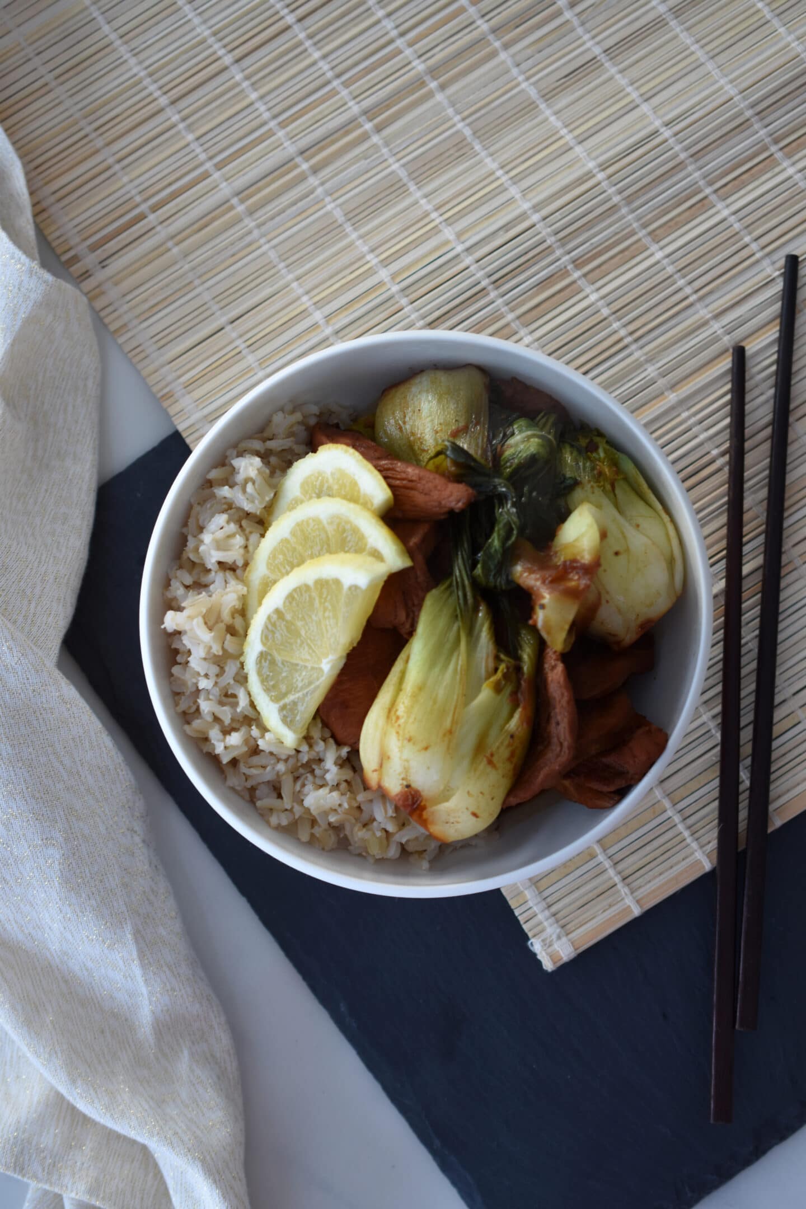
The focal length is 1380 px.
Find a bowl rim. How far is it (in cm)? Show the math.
Pixel: (183, 740)
Edges: (405, 895), (420, 329)
Size in the image = √((420 − 405)² + (895 − 329)²) = 566 px
Real size ≈ 16.2 cm
Distance from the camera = focal length × real size ÷ size in the image = 1380 × 16.2 ÷ 566 = 39.5 cm
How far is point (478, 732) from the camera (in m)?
0.375
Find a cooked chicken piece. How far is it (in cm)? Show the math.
Pixel: (403, 479)
Edges: (313, 426), (459, 511)
Size in the image = √((459 − 313)² + (511 − 426)²) = 169 px
Real size ≈ 4.7 cm
Distance from the camera = focal length × real size ÷ size in the image = 1380 × 4.7 ÷ 169 = 38.4 cm
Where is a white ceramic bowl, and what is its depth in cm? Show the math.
Pixel: (518, 825)
Edges: (368, 336), (507, 882)
Size in the image = √((507 − 368)² + (882 − 336)²) = 563 px
Real size ≈ 16.4 cm
Distance from the camera = focal length × real size ÷ size in the image = 1380 × 16.4 ÷ 563 = 40.2 cm
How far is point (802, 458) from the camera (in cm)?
45.7
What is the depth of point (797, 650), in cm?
45.5
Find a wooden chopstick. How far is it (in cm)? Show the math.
Pixel: (729, 768)
Edges: (723, 1119), (741, 345)
Size in the image = √((741 − 723)² + (1119 − 345)²) = 774 px
Real size ≈ 24.8 cm
Distance from the camera = focal length × real size ÷ size in the image = 1380 × 24.8 ÷ 774 = 44.2 cm
